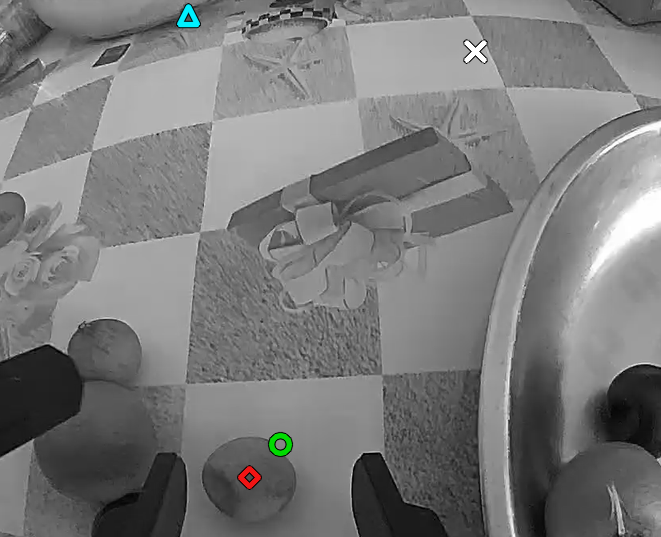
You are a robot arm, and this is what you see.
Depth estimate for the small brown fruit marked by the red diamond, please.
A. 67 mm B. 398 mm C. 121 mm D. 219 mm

C. 121 mm

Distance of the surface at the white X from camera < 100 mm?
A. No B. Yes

A. No

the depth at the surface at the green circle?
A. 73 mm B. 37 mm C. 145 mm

C. 145 mm

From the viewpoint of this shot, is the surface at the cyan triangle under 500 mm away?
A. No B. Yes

B. Yes

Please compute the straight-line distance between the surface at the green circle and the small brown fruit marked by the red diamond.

25 mm

